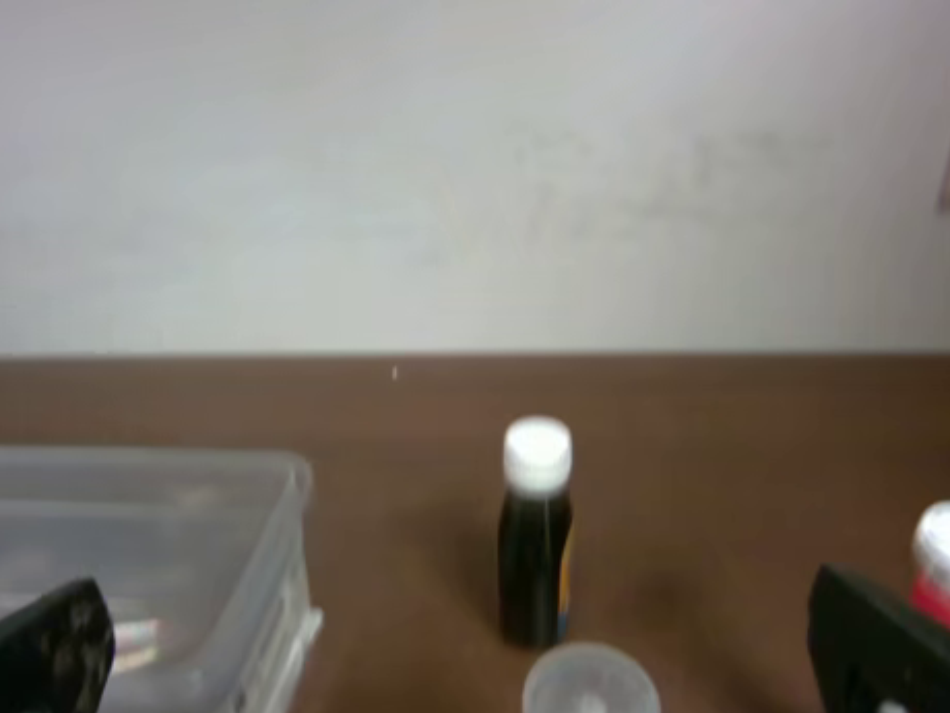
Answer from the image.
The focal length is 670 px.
What's the z-distance of the dark rounded bottle from the camera? Measure in mm. A rough figure will do. Just the number.
Answer: 291
What gripper opening do I need for the dark rounded bottle? Measure in mm. A rough figure will do. Just the number.
Answer: 33
